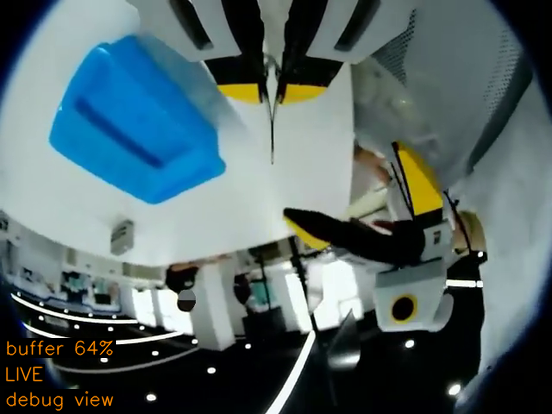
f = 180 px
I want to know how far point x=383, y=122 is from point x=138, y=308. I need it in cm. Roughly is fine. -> 667
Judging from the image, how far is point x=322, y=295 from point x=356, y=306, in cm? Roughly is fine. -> 325
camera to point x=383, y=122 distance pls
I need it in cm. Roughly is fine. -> 20
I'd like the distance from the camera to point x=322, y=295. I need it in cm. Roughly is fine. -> 87
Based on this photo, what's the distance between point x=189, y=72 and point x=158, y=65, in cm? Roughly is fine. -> 3
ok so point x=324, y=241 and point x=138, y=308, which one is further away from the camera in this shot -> point x=138, y=308
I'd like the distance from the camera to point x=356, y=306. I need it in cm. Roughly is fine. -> 306
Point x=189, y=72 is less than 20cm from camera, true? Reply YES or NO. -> YES
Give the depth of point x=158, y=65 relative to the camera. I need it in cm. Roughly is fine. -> 11
